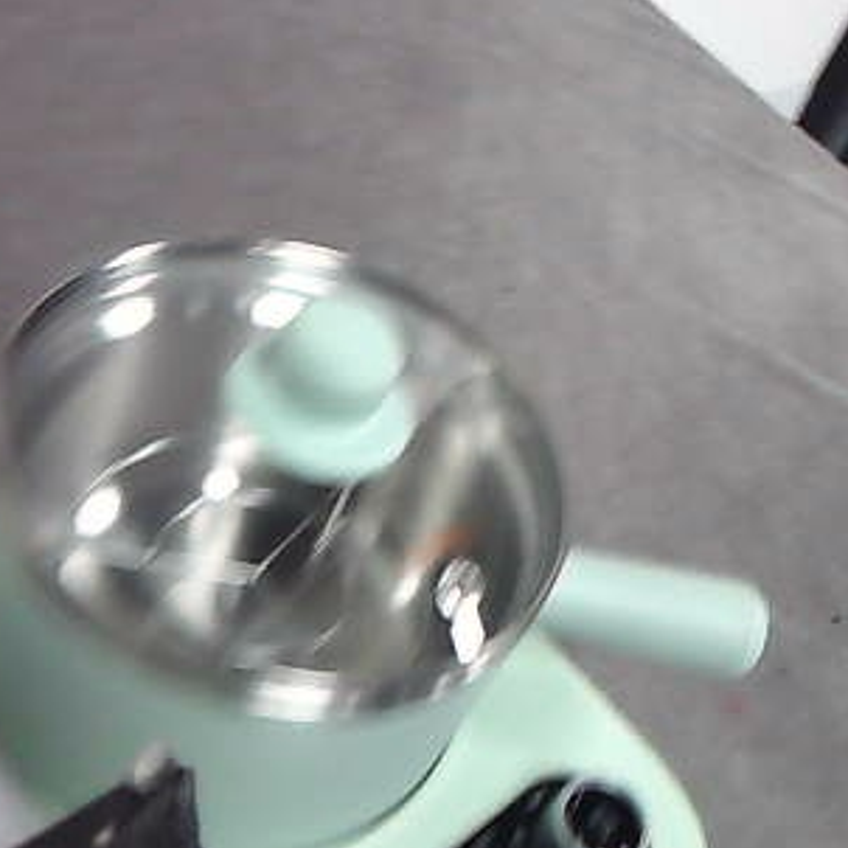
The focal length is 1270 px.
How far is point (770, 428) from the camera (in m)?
0.696
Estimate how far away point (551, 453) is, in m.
0.390
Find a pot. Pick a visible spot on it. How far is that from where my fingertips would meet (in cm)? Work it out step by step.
Where the fingertips would meet: pixel (615, 796), depth ≈ 12.3 cm
Pot: pixel (268, 546), depth ≈ 33.3 cm
Ahead = object depth - fingertip depth = 33.3 - 12.3 = 21.0 cm
Right of the fingertips ≈ -8.9 cm
Down from the fingertips ≈ -1.5 cm
Distance = √(ahead² + right² + down²) = √(21.0² + (-8.9)² + (-1.5)²) = 22.9 cm
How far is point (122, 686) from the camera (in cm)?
30.2
